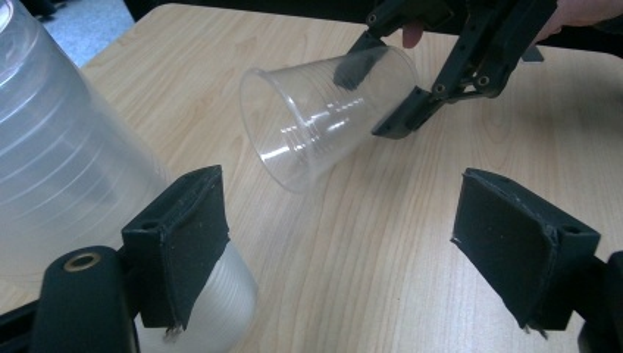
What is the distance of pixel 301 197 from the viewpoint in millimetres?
255

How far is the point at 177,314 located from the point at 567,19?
23.2 cm

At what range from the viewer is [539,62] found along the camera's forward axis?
0.34m

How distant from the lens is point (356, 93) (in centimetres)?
17.5

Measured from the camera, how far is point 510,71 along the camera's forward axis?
0.17 metres

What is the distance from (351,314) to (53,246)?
164 millimetres

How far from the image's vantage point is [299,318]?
0.20 meters

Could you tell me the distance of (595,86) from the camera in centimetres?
30.9

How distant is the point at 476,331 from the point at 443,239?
6.1 cm

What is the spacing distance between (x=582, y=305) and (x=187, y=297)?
0.279 ft

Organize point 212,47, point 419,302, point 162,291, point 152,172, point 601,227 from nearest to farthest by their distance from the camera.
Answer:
point 162,291 < point 152,172 < point 419,302 < point 601,227 < point 212,47

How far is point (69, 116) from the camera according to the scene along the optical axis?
7.8 centimetres

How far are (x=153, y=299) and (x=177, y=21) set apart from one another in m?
0.48

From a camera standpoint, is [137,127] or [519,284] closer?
[519,284]

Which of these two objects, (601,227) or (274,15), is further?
(274,15)

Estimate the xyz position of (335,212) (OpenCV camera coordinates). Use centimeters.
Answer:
(1.9, 2.7, 24.6)

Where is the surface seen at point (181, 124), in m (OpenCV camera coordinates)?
(-0.130, -0.053, 0.318)

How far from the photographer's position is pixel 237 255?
195 mm

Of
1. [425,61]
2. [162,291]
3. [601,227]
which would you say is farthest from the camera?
[425,61]

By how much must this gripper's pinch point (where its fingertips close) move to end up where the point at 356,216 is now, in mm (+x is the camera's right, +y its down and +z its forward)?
(24, 23, 129)

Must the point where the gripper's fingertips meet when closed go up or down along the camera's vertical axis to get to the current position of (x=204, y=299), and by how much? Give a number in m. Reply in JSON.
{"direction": "down", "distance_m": 0.046}

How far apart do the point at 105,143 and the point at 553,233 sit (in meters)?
0.11

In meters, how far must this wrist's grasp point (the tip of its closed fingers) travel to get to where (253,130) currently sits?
0.10

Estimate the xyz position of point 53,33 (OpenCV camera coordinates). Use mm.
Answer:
(-1370, -764, 1682)

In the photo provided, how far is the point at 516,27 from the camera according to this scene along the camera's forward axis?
152mm

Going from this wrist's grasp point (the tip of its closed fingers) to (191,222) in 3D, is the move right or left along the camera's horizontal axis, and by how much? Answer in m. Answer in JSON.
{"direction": "left", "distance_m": 0.038}

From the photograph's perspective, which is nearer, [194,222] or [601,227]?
[194,222]
